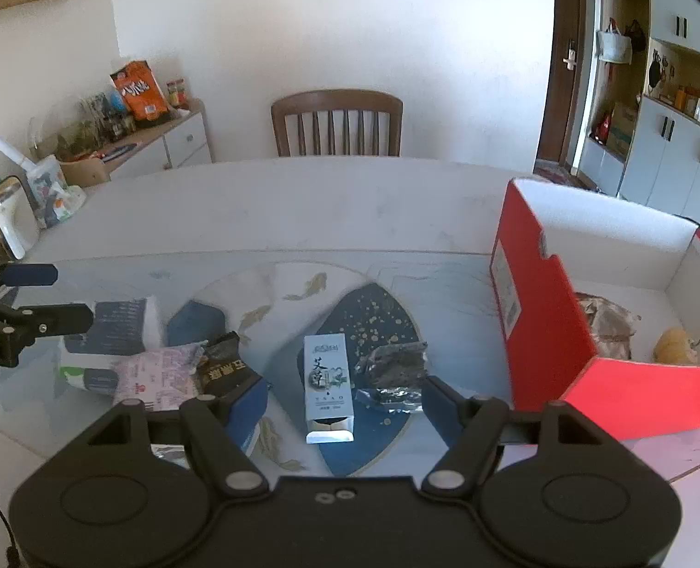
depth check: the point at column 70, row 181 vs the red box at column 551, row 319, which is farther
The point at column 70, row 181 sits farther back.
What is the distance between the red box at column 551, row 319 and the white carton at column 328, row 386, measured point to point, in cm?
About 15.3 centimetres apart.
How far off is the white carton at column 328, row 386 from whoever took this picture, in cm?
22.1 centimetres, roughly.
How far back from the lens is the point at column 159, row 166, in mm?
Roughly 891 millimetres.
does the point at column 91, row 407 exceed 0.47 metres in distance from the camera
No
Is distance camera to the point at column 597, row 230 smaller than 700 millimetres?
Yes
